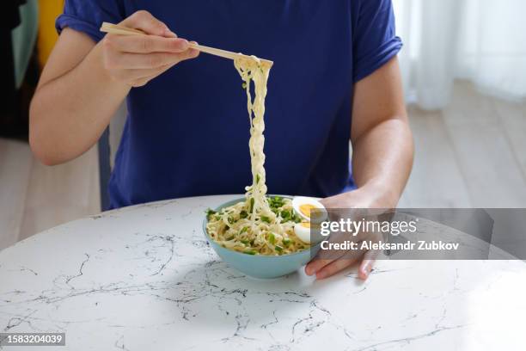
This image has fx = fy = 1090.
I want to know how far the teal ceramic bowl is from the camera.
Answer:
1.22 meters.
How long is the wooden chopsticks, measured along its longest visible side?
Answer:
0.20 meters.
